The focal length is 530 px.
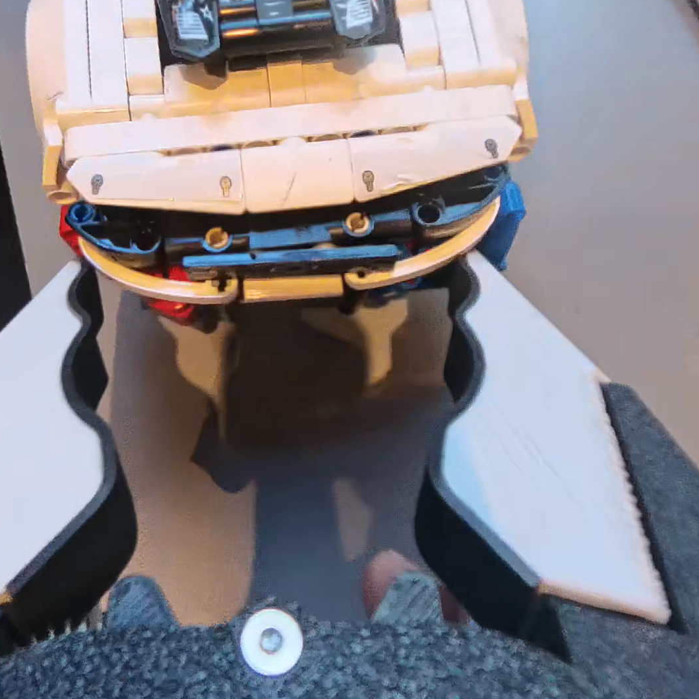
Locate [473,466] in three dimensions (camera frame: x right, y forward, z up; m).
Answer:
(0.017, 0.080, -0.016)

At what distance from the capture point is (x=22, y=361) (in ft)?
0.282

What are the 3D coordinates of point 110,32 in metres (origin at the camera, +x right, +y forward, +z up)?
(-0.055, 0.109, 0.073)

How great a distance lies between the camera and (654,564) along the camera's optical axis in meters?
0.071

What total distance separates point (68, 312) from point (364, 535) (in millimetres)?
113

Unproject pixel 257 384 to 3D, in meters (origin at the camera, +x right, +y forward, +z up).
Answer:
(-0.032, 0.178, -0.011)

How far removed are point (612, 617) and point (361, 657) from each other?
1.17 inches

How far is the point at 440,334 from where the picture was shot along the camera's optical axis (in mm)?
182

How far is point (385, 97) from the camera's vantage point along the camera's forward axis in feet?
0.382

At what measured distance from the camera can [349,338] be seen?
18.1cm

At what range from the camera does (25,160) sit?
7.49 inches

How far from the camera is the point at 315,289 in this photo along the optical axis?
0.124 meters

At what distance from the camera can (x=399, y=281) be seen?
126 millimetres

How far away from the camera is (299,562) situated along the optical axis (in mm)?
169
